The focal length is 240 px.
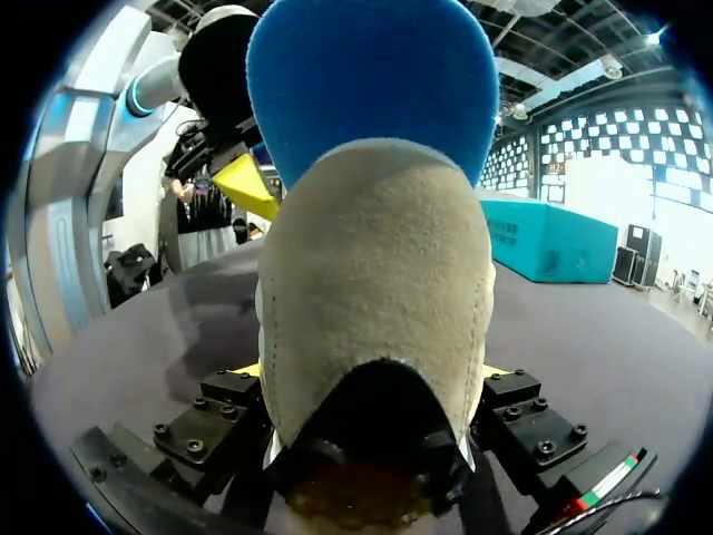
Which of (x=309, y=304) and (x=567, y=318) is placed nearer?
(x=309, y=304)

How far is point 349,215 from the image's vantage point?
0.054 m

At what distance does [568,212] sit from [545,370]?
0.336 meters

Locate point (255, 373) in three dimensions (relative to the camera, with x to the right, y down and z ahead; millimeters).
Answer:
(-49, 42, 83)

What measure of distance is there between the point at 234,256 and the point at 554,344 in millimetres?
551

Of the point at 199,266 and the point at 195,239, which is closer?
the point at 199,266

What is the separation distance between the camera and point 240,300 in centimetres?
24.4

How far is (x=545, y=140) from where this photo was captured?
4179 mm

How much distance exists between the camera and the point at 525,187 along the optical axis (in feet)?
16.827

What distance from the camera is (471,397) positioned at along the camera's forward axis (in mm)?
58

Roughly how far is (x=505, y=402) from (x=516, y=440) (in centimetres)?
2.1

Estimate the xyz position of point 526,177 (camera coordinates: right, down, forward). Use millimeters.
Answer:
(4228, -2639, 5015)

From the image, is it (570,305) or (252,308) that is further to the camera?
(570,305)

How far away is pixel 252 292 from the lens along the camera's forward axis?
0.268m

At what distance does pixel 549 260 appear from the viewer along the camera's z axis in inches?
13.12

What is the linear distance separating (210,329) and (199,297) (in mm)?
95

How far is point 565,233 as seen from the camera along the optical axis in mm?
317
